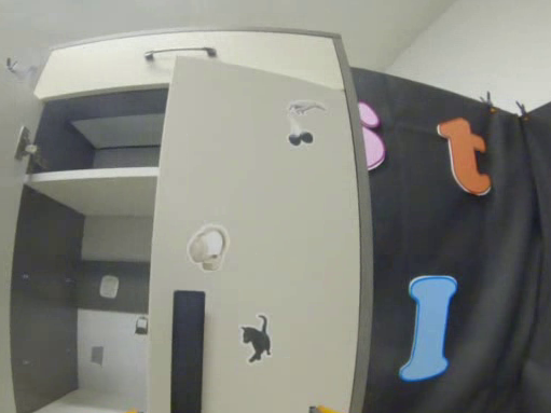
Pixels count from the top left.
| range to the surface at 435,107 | 977 mm |
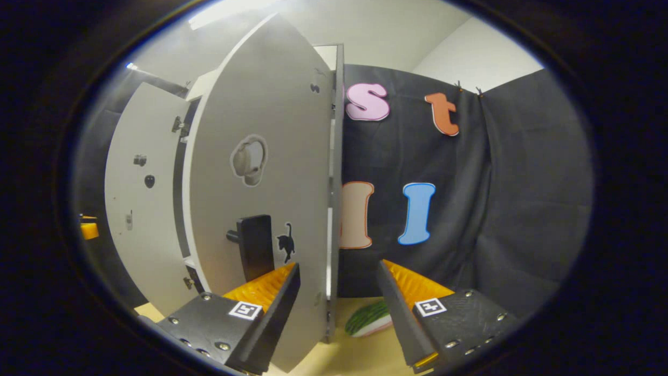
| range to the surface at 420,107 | 657 mm |
